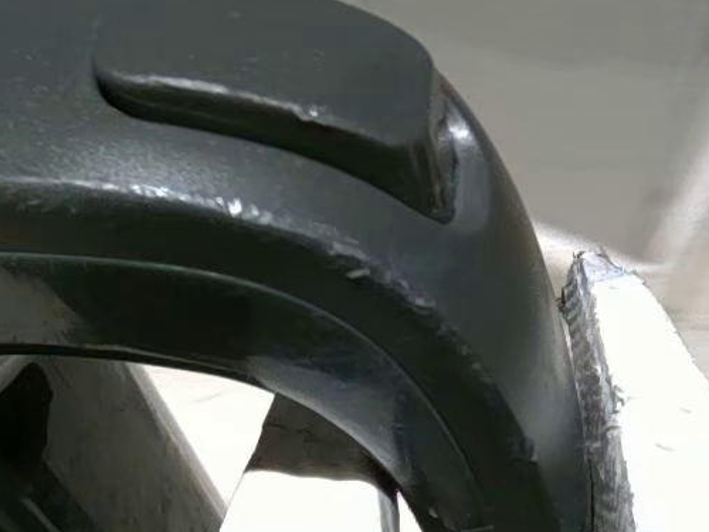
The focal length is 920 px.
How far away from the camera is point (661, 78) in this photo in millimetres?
349

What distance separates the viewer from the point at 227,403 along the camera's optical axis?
44.2 cm

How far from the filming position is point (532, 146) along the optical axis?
1.310 ft

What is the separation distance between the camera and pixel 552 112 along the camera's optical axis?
0.382 m

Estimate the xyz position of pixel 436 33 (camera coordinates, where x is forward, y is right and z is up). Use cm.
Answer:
(38.4, 3.3, 9.4)

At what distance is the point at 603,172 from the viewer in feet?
1.279

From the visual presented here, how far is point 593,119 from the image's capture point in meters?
0.376

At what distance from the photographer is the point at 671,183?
442 millimetres

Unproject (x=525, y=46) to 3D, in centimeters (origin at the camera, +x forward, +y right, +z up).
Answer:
(36.8, 6.7, 8.5)

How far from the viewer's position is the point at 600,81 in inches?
14.28

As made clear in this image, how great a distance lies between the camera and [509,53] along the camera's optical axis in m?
0.374
